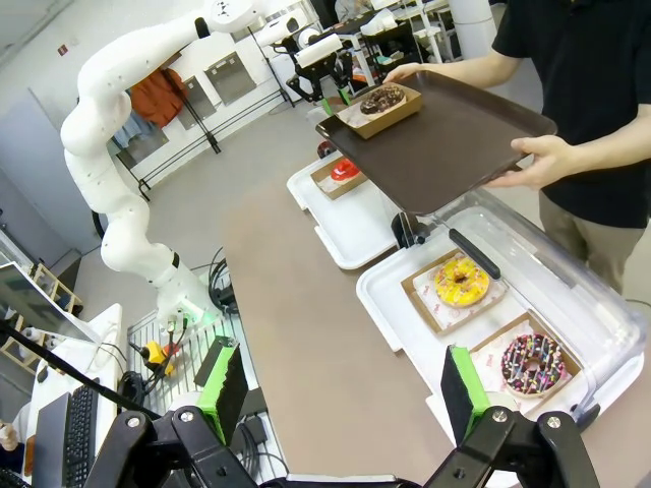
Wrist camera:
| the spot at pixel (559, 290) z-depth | 0.52 meters |
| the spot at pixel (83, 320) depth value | 2.78 meters |
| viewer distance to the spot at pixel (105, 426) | 0.82 meters |
